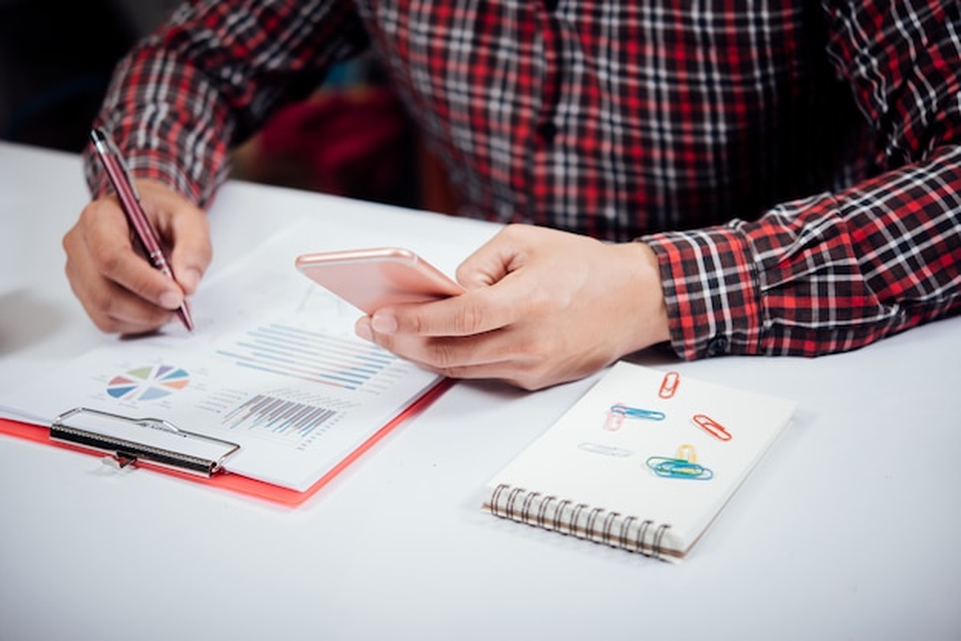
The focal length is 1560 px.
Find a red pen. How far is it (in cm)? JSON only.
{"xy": [134, 210], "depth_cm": 96.6}
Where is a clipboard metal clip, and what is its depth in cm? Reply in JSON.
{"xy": [143, 442], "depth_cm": 84.3}
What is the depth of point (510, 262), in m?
0.89
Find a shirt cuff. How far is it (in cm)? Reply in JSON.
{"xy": [710, 292], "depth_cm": 90.1}
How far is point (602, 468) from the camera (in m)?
0.80
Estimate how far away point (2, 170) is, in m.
1.25
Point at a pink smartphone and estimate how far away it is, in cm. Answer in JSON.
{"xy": [376, 276], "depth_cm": 81.9}
